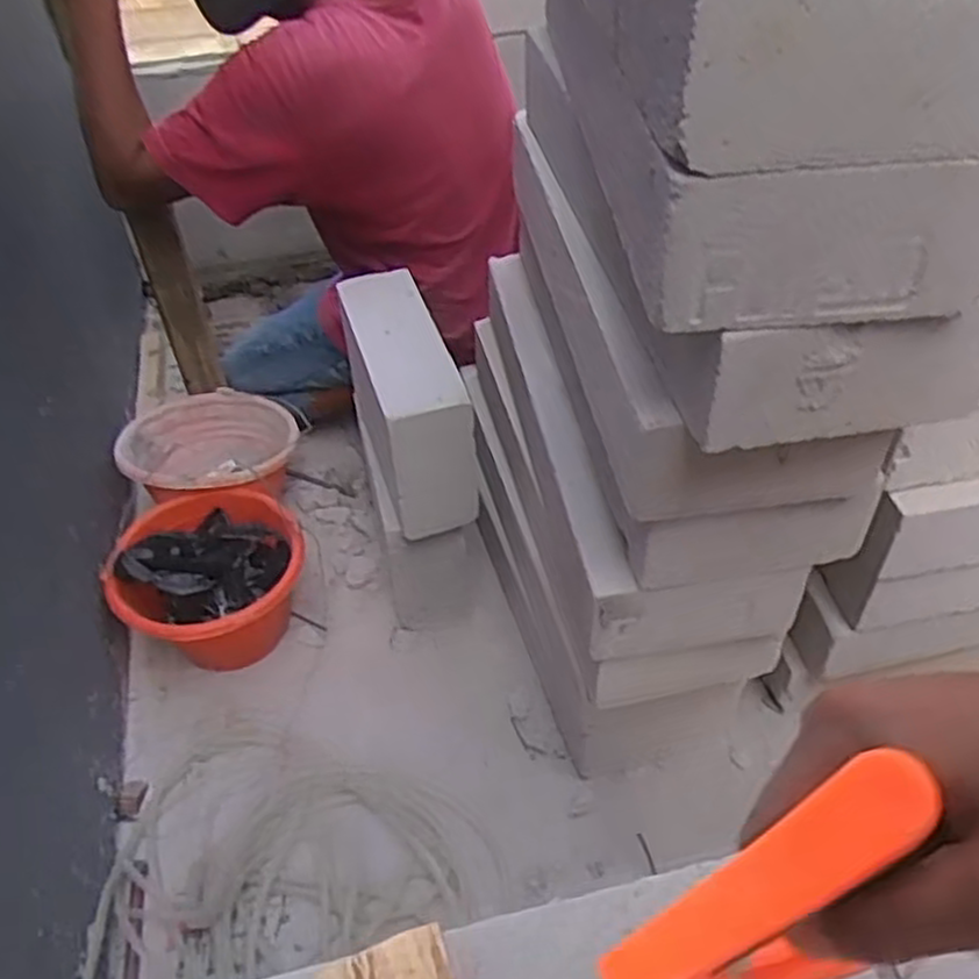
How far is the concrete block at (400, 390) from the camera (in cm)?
113.5
